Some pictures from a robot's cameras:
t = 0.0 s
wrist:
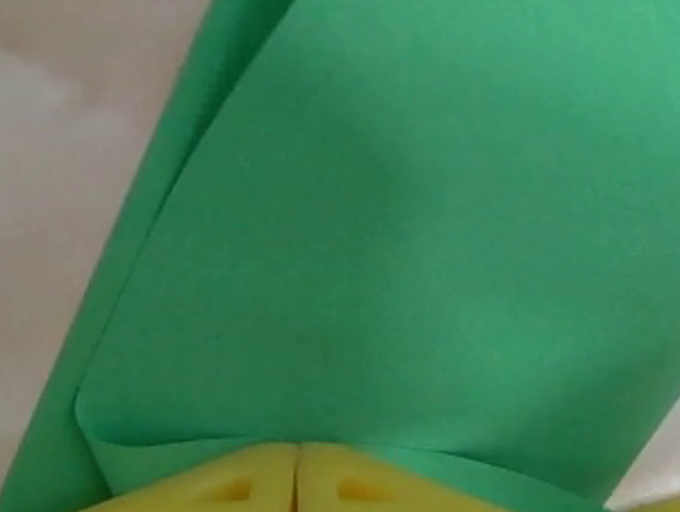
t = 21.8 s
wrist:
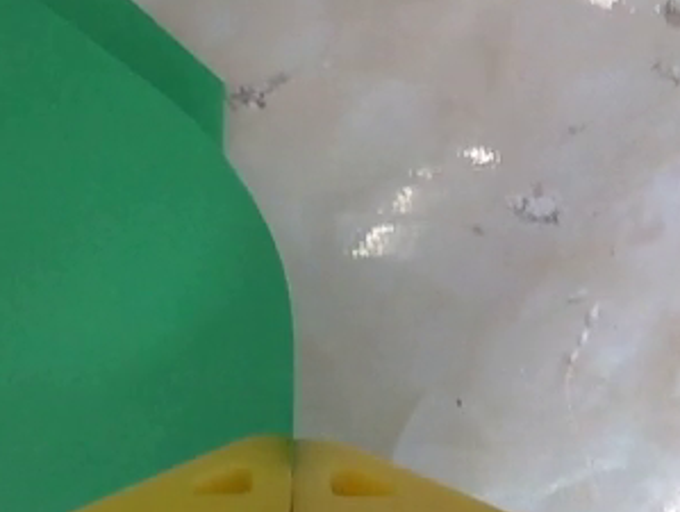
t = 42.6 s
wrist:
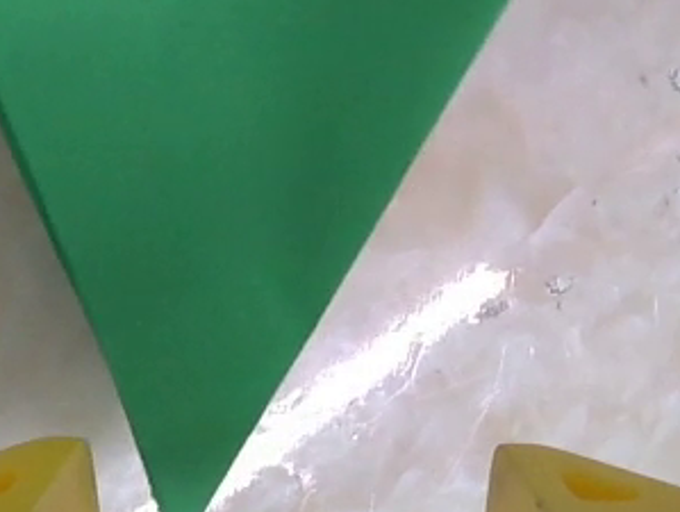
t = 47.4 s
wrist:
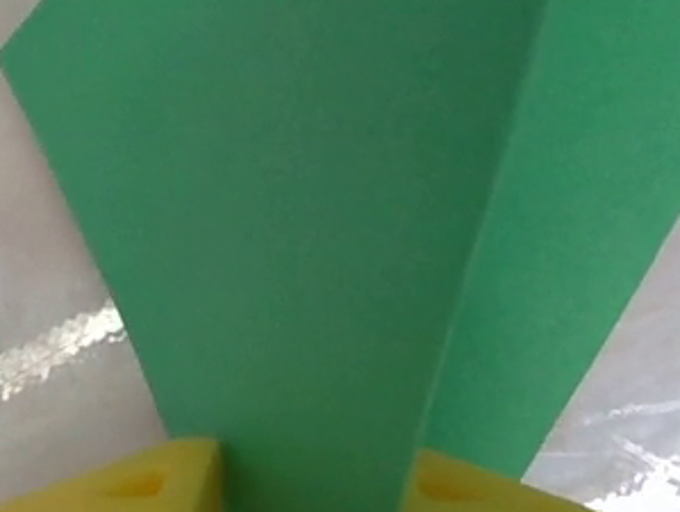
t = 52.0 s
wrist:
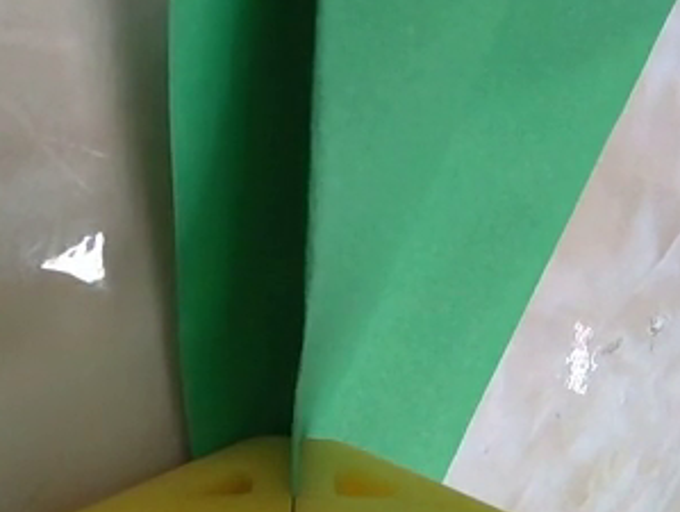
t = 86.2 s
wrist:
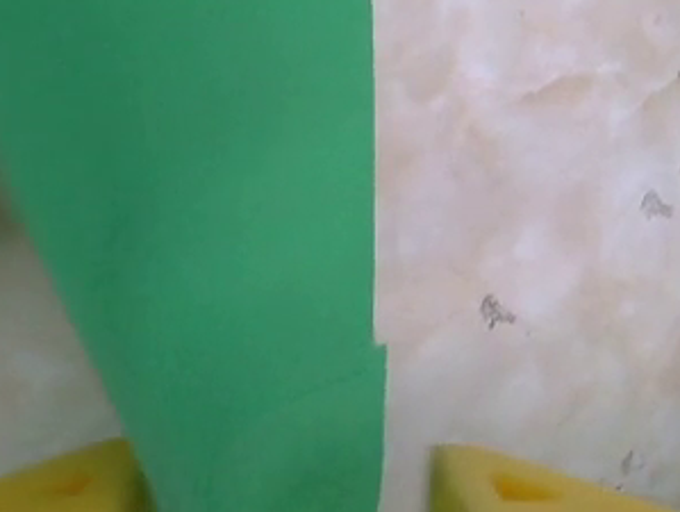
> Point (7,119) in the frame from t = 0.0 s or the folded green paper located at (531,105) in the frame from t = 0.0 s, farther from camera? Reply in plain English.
From the camera's viewpoint, the farther of point (7,119) in the frame from t = 0.0 s and the folded green paper located at (531,105) in the frame from t = 0.0 s is the folded green paper located at (531,105) in the frame from t = 0.0 s.
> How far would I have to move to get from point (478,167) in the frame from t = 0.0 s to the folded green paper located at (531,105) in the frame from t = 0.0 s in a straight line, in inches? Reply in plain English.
In the real scene, point (478,167) in the frame from t = 0.0 s and the folded green paper located at (531,105) in the frame from t = 0.0 s are separated by 0.3 in, point to point.
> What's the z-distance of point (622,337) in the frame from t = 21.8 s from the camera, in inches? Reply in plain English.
The scene depth at point (622,337) in the frame from t = 21.8 s is 6.3 in.
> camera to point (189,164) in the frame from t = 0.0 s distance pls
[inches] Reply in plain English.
Point (189,164) in the frame from t = 0.0 s appears at a camera distance of 2.8 in.
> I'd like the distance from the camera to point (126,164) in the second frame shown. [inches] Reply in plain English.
Point (126,164) in the second frame shown is at a depth of 6.3 in.
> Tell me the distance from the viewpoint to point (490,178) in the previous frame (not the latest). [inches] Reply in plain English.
Looking through the camera, point (490,178) in the previous frame (not the latest) is about 4.4 in away.
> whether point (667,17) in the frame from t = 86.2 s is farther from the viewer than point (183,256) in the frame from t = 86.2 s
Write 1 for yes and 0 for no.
1
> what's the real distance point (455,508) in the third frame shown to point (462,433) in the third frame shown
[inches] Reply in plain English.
Taking depth into account, point (455,508) in the third frame shown and point (462,433) in the third frame shown are 0.6 in apart.
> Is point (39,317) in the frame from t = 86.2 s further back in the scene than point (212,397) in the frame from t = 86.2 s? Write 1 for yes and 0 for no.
0
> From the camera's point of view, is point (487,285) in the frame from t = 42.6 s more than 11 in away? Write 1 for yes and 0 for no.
0
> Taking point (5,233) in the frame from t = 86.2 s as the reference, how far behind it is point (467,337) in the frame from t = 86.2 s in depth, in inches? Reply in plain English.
Relative to the camera, point (467,337) in the frame from t = 86.2 s is deeper than point (5,233) in the frame from t = 86.2 s by 2.7 in.
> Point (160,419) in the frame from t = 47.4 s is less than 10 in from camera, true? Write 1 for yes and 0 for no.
1
